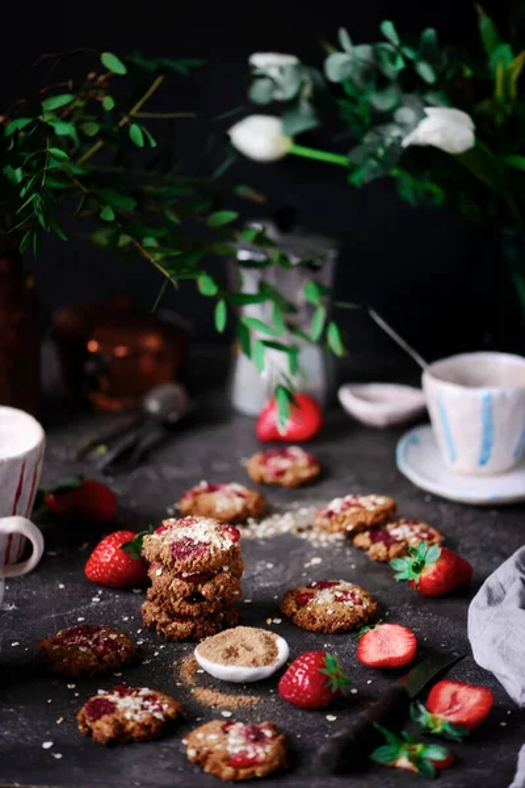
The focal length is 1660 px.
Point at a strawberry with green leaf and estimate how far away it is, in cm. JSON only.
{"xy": [411, 754], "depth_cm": 95.7}
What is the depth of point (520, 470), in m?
1.31
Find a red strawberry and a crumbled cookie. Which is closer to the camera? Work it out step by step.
Red strawberry: at (432, 570), depth ≈ 112.8 cm
Crumbled cookie: at (127, 715), depth ≈ 98.1 cm
Compare the depths: 98.1 < 112.8
Closer: crumbled cookie
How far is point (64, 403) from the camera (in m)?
1.50
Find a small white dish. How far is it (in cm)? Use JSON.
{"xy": [243, 670], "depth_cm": 102.8}
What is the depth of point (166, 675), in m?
1.05
